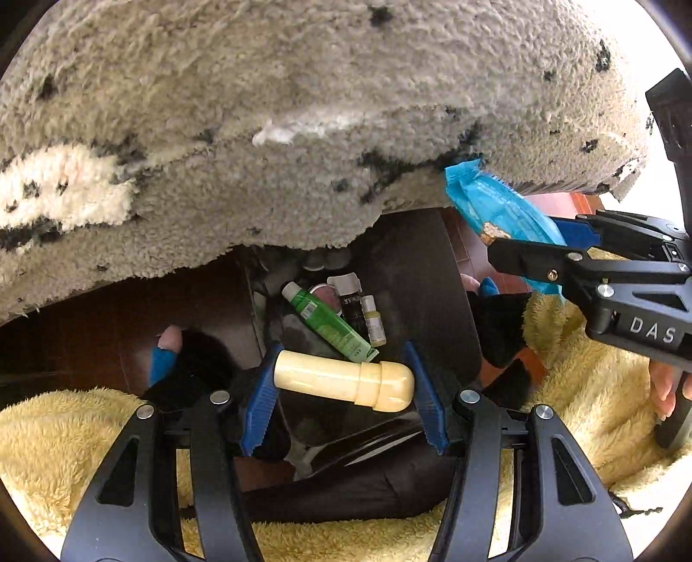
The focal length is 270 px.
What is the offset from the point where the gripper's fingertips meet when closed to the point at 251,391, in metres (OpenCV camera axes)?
(-0.032, 0.003, -0.051)

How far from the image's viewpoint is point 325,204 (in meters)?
0.14

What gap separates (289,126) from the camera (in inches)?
3.20

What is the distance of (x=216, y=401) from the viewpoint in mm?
71

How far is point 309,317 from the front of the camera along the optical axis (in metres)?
0.39

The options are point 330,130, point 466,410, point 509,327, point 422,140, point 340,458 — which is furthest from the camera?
point 509,327

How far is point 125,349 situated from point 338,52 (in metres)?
0.52

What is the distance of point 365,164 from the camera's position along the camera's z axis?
0.388ft

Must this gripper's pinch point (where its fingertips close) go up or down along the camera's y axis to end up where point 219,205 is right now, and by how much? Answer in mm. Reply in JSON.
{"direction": "up", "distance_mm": 68}

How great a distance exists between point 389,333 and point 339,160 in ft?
1.08

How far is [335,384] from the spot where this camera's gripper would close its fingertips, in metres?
0.04

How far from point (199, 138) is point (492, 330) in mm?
393

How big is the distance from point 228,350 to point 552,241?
16.18 inches

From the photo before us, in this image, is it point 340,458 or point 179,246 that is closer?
point 179,246

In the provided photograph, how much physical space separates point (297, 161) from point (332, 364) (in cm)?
8.2

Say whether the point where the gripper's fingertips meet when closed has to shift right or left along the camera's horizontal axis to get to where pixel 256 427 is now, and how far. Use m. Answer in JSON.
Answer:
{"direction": "left", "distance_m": 0.029}

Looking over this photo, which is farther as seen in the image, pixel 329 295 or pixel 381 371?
pixel 329 295

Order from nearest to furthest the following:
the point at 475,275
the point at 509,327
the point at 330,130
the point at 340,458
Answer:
the point at 330,130 < the point at 340,458 < the point at 509,327 < the point at 475,275

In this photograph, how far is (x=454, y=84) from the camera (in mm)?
80

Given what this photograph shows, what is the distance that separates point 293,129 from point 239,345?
0.36m

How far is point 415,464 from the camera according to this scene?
0.20 meters

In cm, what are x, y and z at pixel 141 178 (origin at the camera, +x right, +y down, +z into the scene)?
(-7.7, -3.8, 7.3)

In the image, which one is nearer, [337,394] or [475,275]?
[337,394]

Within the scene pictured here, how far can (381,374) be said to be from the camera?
96 mm

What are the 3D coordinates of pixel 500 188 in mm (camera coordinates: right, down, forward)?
(80, -47, 117)

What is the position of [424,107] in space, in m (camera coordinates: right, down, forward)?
(0.032, -0.071, 0.091)

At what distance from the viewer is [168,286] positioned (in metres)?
0.37
